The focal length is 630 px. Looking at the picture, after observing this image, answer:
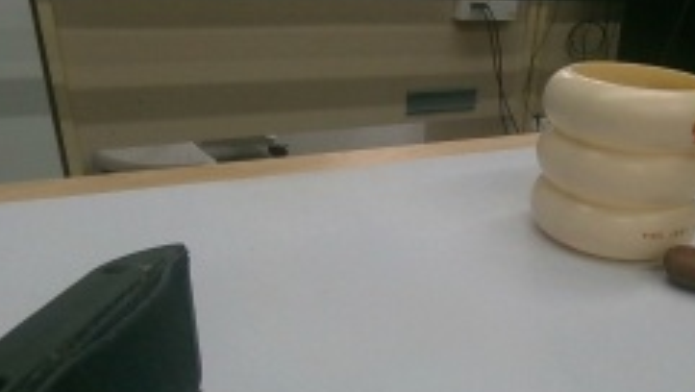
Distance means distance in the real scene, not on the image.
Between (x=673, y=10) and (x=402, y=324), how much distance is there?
4.608ft

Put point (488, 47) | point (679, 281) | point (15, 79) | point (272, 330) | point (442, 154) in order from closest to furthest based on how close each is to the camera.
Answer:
point (272, 330) < point (679, 281) < point (442, 154) < point (15, 79) < point (488, 47)

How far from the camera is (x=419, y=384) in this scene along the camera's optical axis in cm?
24.9

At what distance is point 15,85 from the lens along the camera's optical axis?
4.358ft

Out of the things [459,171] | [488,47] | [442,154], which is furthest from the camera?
[488,47]

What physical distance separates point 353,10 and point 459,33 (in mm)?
297

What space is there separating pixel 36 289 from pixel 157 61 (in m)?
1.185

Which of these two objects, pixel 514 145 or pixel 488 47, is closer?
pixel 514 145

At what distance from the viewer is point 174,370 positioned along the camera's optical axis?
0.084 m

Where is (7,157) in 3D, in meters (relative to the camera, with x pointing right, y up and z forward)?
(-0.682, 0.076, 1.369)

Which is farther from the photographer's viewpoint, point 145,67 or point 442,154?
point 145,67

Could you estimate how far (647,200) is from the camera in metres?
0.324

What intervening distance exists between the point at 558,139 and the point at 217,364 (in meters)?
0.217

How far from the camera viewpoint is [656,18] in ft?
4.633

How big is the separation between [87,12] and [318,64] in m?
0.493

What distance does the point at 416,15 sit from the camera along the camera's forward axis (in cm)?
155.8

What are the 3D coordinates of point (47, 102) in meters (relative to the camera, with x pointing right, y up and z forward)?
(-0.596, 0.187, 1.357)

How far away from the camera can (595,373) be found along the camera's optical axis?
25.3 cm

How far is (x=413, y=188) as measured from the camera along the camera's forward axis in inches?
17.67

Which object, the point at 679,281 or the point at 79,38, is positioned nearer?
the point at 679,281

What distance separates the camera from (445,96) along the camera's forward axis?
1.685 m

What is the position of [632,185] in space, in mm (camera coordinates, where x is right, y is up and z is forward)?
(154, 6, 322)

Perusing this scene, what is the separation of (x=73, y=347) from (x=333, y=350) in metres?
0.213
